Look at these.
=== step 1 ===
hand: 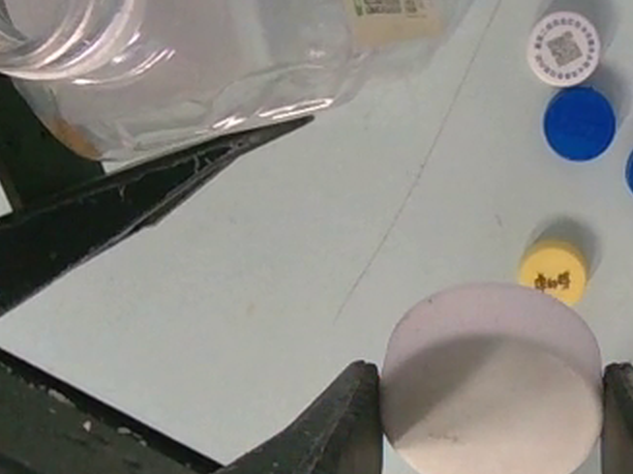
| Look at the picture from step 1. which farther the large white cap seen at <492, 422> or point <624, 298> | point <624, 298> |
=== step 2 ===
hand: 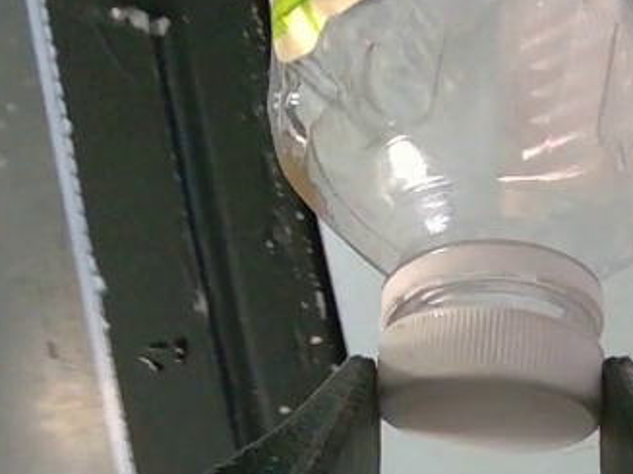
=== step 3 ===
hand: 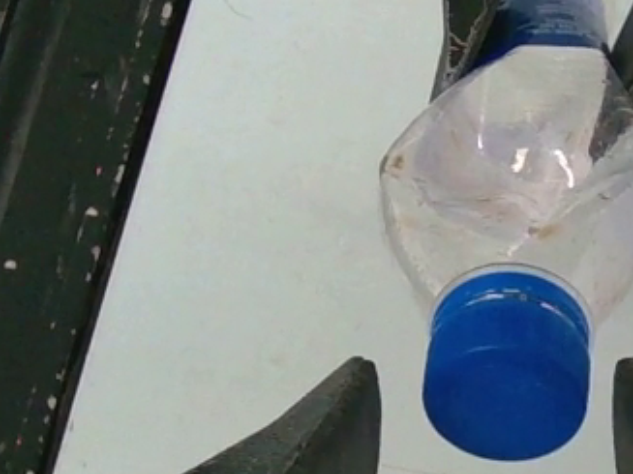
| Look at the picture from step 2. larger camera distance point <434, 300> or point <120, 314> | point <120, 314> |
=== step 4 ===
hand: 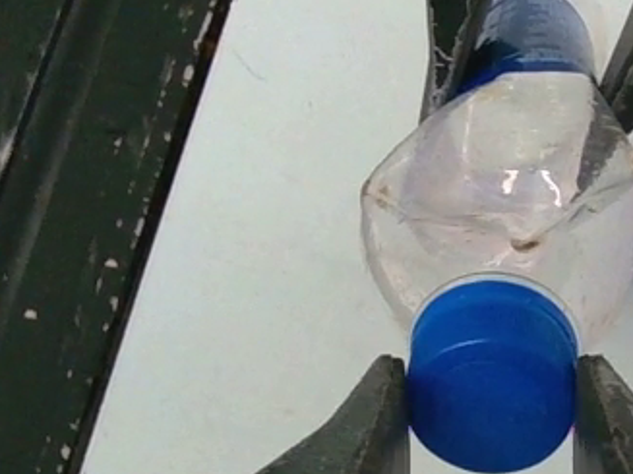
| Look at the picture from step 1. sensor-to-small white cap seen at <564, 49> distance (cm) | 32.2 |
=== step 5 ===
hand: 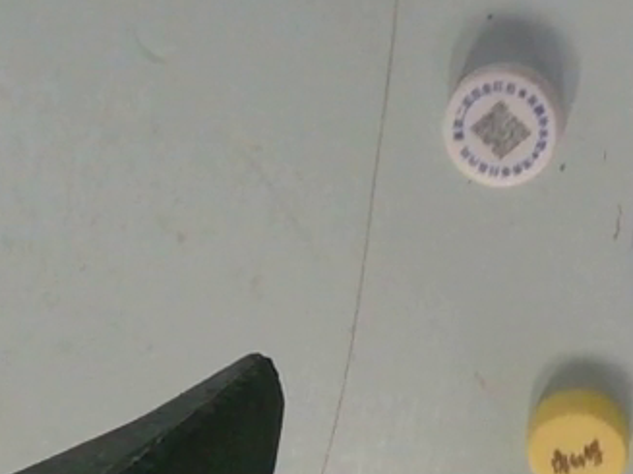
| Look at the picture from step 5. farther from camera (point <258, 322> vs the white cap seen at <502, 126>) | point <258, 322> |
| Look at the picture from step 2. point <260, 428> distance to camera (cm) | 43.2 |
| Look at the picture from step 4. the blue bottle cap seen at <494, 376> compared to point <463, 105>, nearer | blue bottle cap seen at <494, 376> |
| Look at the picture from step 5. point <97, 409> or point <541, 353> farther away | point <97, 409> |
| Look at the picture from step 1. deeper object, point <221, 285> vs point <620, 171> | point <221, 285> |
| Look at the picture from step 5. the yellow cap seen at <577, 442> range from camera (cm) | 22.5 |
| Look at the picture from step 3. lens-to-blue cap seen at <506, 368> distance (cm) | 14.0 |
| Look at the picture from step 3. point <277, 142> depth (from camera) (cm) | 40.8 |
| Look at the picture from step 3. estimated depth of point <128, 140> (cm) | 39.5 |
